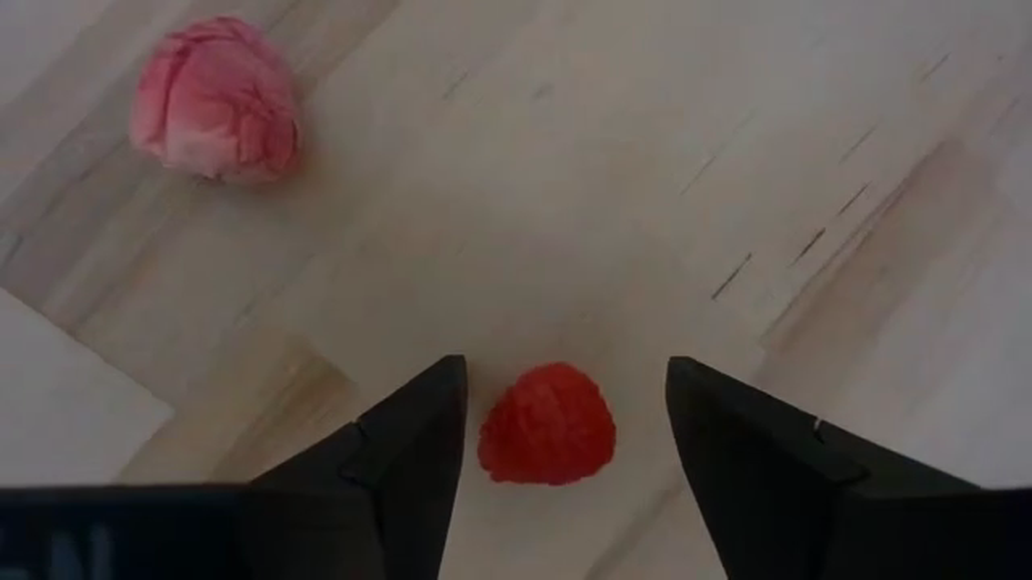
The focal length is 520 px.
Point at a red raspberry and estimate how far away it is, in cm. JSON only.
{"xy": [549, 422], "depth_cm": 10.3}
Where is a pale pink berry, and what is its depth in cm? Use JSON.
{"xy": [216, 118], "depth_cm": 8.2}
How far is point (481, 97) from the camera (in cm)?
10.9
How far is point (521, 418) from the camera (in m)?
0.105
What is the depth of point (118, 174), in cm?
9.7
